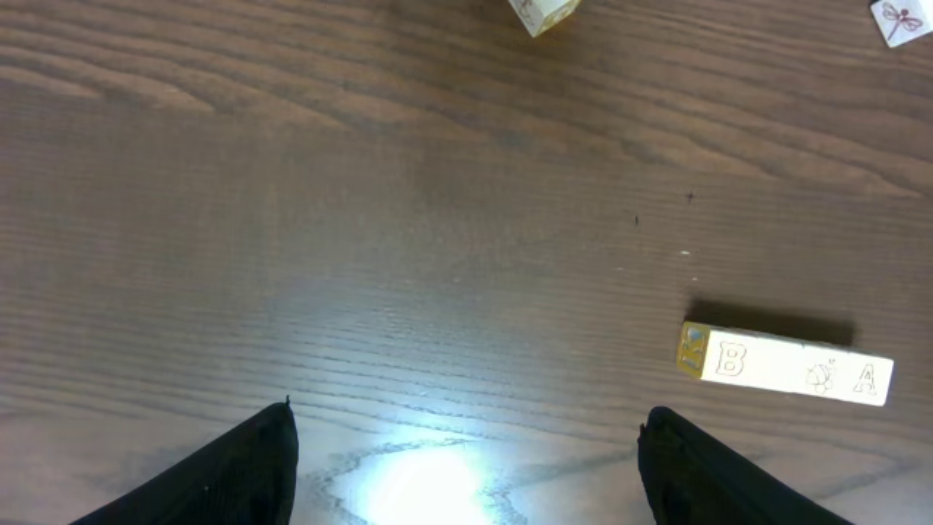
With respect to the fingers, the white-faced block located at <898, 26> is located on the right.
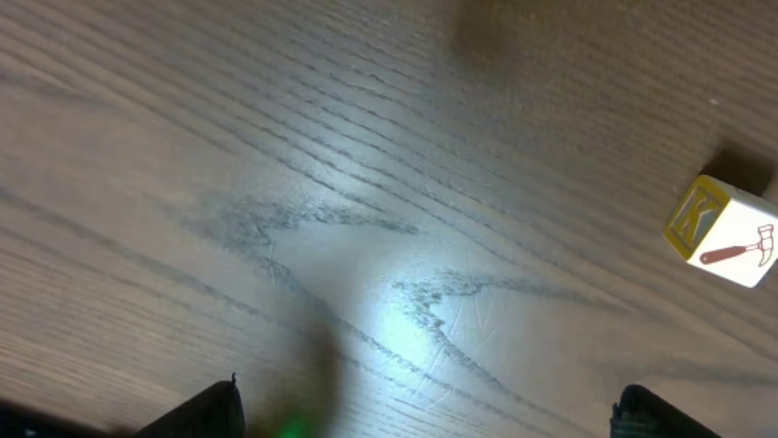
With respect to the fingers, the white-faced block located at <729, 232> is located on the right.
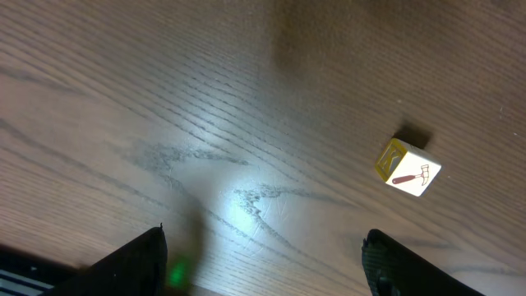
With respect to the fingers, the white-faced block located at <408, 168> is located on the right.
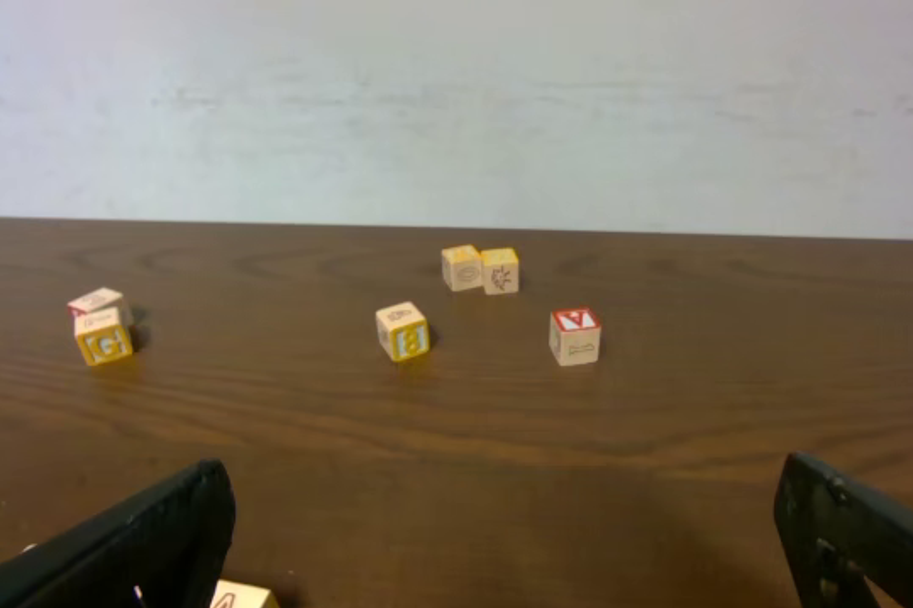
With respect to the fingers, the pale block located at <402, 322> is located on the left.
